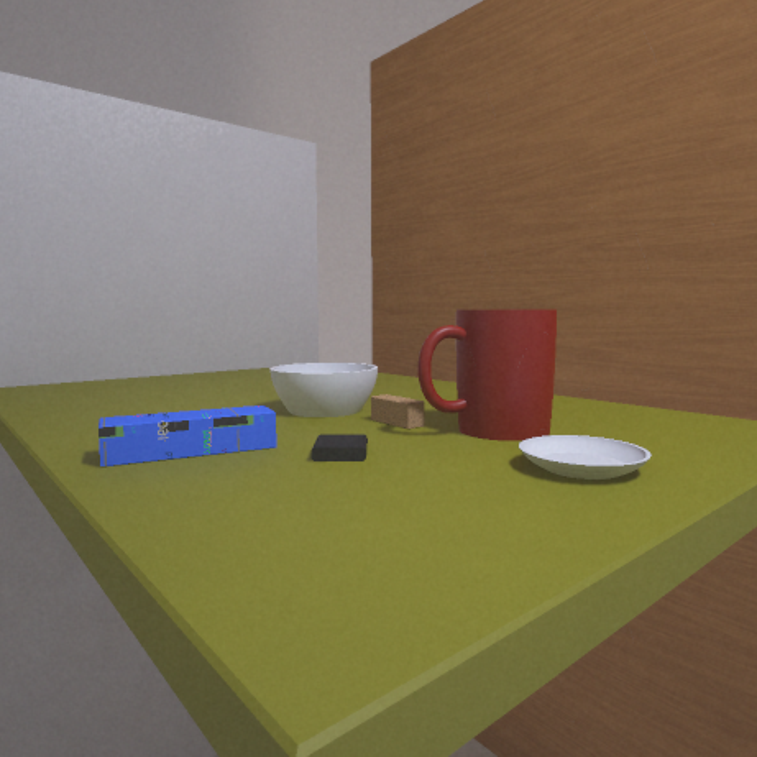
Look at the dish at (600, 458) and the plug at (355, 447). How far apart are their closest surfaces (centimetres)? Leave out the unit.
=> 9.9
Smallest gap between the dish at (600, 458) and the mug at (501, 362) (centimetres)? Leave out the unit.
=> 3.8
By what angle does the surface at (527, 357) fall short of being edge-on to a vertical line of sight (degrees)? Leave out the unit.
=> 1
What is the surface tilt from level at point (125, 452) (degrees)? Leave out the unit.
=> 90
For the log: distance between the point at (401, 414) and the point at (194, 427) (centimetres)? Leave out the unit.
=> 17.2
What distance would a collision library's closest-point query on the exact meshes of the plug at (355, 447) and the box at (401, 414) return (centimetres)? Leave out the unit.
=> 6.2
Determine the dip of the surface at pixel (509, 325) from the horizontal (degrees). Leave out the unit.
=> 90
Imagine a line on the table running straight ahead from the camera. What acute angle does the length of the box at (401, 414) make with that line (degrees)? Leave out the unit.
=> 38
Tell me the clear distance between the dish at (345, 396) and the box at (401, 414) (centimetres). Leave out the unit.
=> 2.0
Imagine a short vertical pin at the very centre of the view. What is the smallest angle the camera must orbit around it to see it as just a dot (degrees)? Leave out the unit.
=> 83
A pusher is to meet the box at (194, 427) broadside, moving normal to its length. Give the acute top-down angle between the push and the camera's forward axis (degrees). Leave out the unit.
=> 25
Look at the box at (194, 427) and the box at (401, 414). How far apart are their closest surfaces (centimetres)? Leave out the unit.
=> 10.8
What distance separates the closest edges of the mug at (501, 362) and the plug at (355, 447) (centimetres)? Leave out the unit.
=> 5.5
